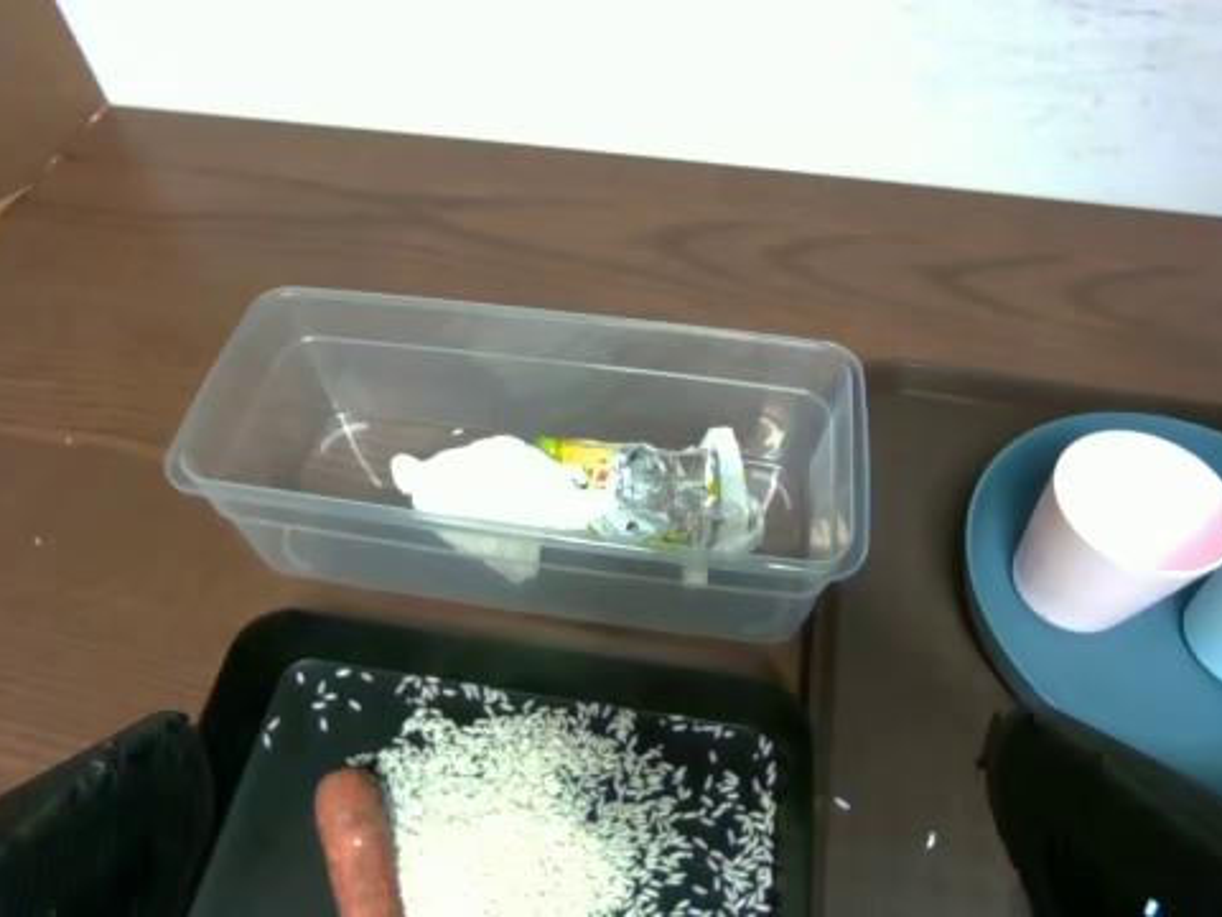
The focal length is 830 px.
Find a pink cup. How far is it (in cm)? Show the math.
Pixel: (1136, 518)
Endpoints: (1071, 447), (1157, 600)
Span in the image = √((1157 - 1071)² + (600 - 447)²) = 176 px
True span ≈ 7.4 cm
Depth = focal length · true span / span in the image = 830 · 7.4 / 176 = 34.9 cm
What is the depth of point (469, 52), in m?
0.627
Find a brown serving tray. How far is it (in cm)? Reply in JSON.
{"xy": [905, 696], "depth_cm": 40.1}
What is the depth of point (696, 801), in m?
0.375
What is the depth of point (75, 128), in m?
0.705
